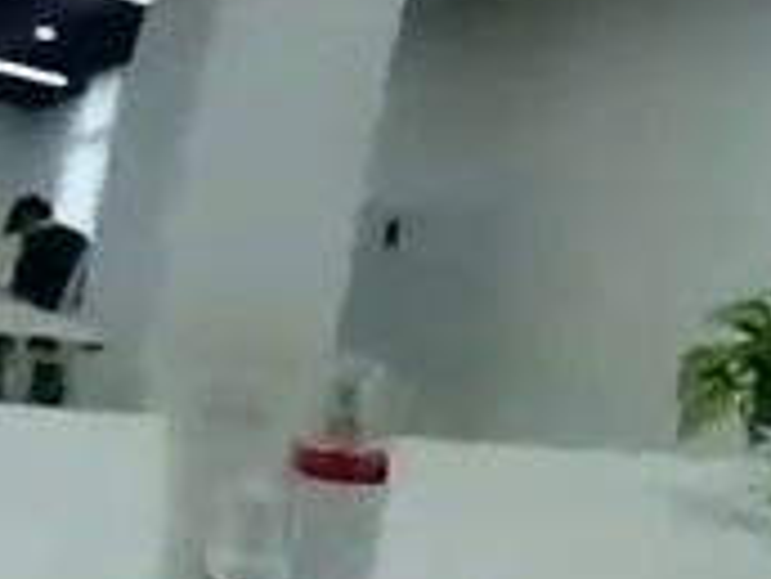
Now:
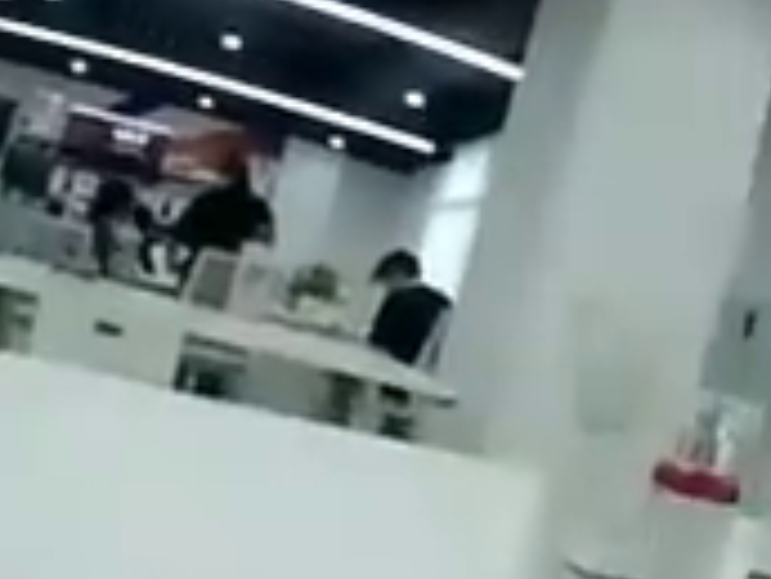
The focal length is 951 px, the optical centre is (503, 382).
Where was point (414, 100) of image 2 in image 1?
[45, 35]
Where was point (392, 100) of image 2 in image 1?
[22, 37]
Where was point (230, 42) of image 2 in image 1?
out of view
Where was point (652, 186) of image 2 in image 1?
[286, 105]
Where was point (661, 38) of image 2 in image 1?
out of view
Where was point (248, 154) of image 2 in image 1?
out of view
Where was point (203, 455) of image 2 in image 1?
out of view
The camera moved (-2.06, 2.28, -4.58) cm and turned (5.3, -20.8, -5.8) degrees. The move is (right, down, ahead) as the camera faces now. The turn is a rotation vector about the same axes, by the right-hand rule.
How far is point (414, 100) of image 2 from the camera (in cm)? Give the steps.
Match in image 1: (45, 35)
Lens distortion: too large to triangulate
Estimated depth: about 535.5 cm
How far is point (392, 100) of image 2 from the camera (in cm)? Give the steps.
Match in image 1: (22, 37)
Lens distortion: too large to triangulate
Estimated depth: about 534.0 cm
